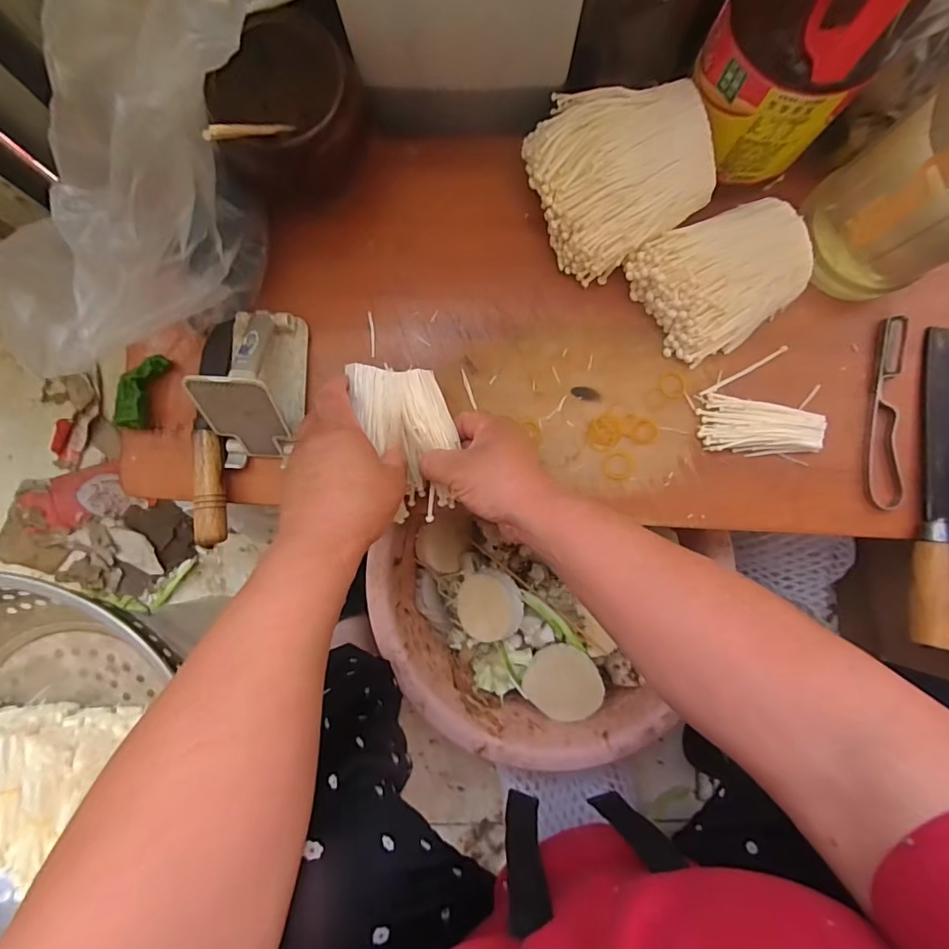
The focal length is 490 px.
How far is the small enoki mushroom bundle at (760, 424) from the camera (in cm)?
42.1
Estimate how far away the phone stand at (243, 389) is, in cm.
39.9
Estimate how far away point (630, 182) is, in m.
0.356
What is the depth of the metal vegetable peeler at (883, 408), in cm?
42.4
